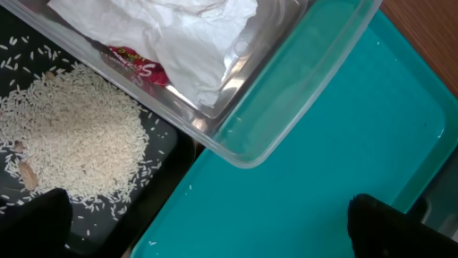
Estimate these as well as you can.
Question: Does reaching the red snack wrapper seen at (149, 70) mean moving the hand left or right? Tell me briefly.
Answer: Left, I think.

Question: Tell me the along-axis distance from the gripper's tips to the red snack wrapper seen at (149, 70). Tell me briefly.
Answer: Around 17.1cm to go.

